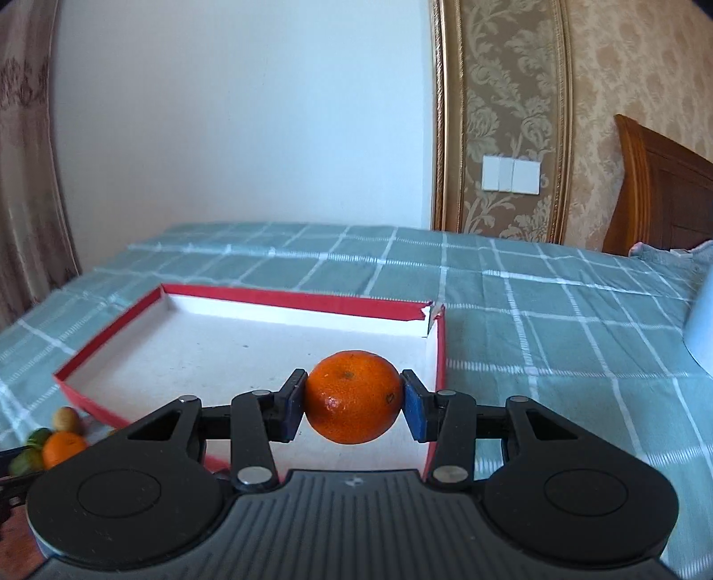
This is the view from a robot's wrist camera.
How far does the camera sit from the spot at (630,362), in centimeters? 25.1 centimeters.
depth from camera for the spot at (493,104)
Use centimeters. 66.2 centimeters.
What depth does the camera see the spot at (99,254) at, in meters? 0.904 meters.
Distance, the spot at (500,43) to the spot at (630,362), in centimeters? 77.3 centimeters.
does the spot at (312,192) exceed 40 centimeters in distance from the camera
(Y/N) Y.
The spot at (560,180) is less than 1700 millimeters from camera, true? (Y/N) Y.
